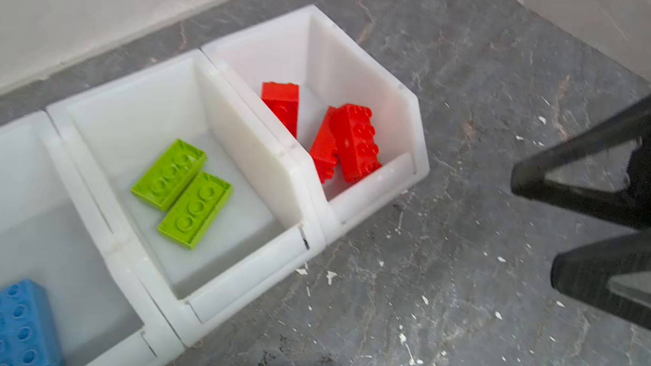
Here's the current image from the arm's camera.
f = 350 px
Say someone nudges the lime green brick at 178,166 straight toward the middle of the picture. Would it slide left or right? Right
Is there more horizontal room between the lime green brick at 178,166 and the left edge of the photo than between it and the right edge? No
